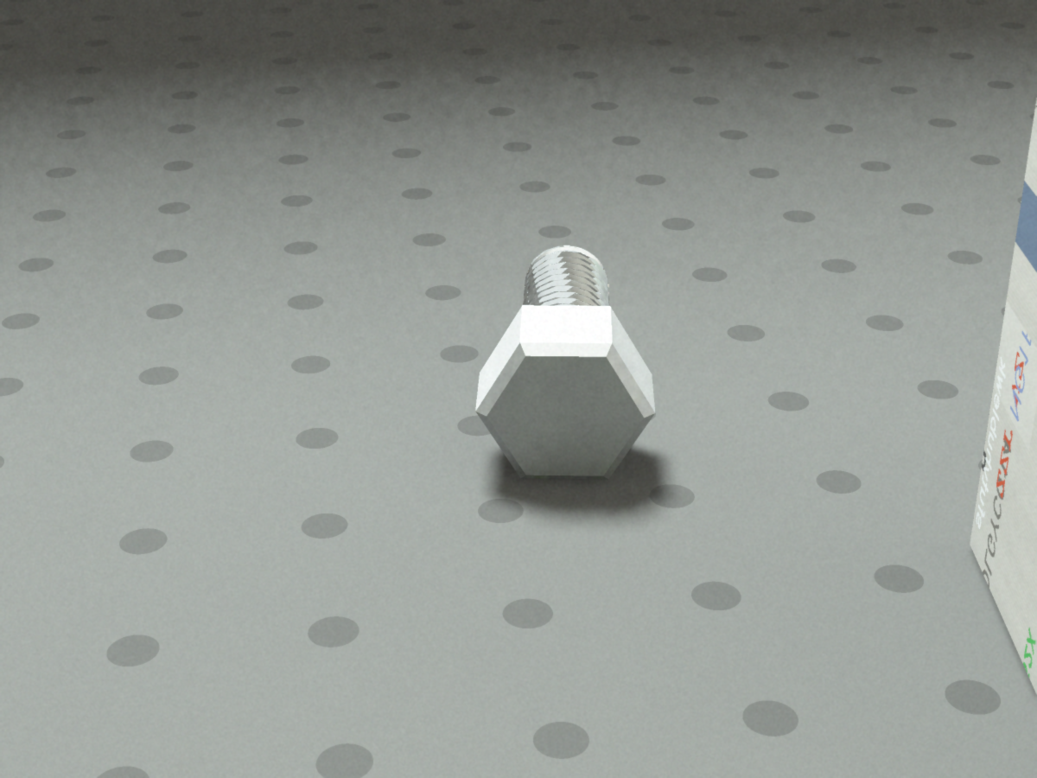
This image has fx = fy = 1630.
how about the bolt at column 565, row 375, is it farther than 11 centimetres from the camera
yes
how about the spot at pixel column 633, row 362, is it farther than 60 centimetres from the camera
no
how about the spot at pixel column 658, row 761, is it farther than 10 centimetres from the camera
yes
